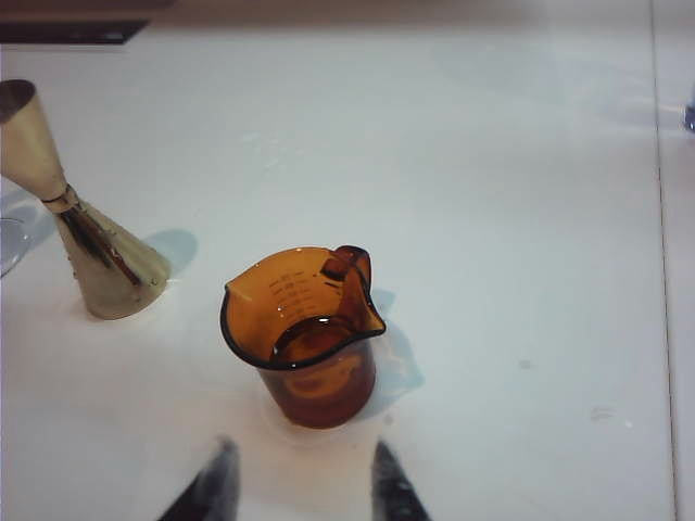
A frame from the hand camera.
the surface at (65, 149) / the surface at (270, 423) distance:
33.1 centimetres
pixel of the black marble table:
not in this picture
